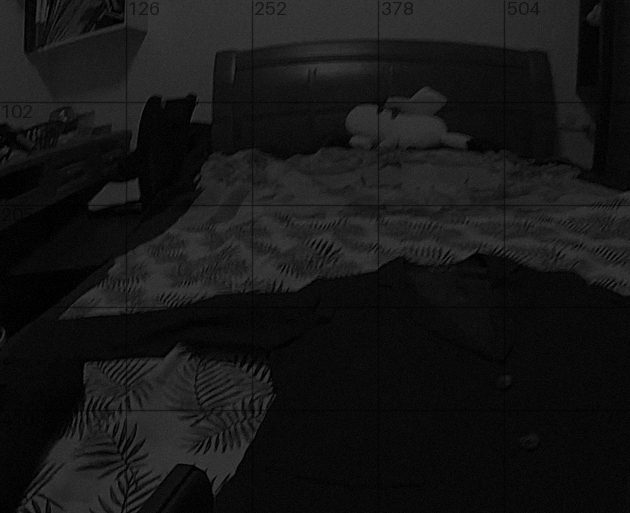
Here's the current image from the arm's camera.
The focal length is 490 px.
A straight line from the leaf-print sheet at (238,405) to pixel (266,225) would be 63.5 centimetres long.
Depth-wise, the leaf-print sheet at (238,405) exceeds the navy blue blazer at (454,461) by 12.5 centimetres.
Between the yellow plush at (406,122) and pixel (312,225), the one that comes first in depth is pixel (312,225).
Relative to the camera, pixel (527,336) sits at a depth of 53.5 centimetres.
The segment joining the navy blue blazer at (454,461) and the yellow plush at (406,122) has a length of 159.7 centimetres.
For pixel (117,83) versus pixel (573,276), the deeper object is pixel (117,83).
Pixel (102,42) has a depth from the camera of 190.9 centimetres.
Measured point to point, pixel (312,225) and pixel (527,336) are 63.6 centimetres apart.
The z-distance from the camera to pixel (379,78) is 190.5 centimetres.
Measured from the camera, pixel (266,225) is 106.8 centimetres away.
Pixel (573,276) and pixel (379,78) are 146.4 centimetres apart.
